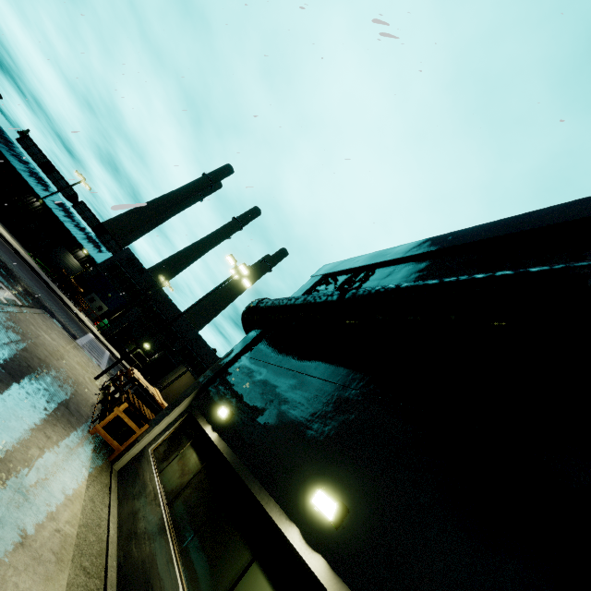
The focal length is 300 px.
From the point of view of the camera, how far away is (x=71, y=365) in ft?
43.4

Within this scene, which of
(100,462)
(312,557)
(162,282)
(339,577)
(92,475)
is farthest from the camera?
(162,282)

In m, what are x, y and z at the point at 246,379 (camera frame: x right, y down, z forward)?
(-1.51, 2.58, 9.04)

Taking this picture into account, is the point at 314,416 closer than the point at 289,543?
No

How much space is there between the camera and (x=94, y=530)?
5.82 metres

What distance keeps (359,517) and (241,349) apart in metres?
7.91

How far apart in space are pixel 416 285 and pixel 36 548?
22.4 feet

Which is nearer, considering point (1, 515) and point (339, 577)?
point (339, 577)

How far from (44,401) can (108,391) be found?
4.83 metres

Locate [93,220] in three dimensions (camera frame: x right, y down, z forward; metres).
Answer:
(-35.19, -13.12, 51.53)

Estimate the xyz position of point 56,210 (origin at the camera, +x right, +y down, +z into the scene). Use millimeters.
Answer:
(-34483, -12339, 42688)

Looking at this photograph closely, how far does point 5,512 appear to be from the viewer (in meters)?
4.11

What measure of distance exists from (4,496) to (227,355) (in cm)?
720

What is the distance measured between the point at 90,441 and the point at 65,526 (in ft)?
13.7

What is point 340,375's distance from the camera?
645 centimetres

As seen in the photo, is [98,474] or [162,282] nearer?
[98,474]

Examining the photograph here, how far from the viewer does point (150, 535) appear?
18.5 feet

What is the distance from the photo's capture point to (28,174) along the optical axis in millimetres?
41656

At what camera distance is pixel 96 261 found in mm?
43531

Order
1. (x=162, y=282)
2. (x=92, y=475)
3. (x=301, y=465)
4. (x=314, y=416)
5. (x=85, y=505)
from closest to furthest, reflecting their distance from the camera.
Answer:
(x=301, y=465)
(x=314, y=416)
(x=85, y=505)
(x=92, y=475)
(x=162, y=282)

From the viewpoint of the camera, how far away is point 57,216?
41.7 meters

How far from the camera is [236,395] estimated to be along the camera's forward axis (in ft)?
27.9

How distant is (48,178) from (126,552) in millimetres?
61894
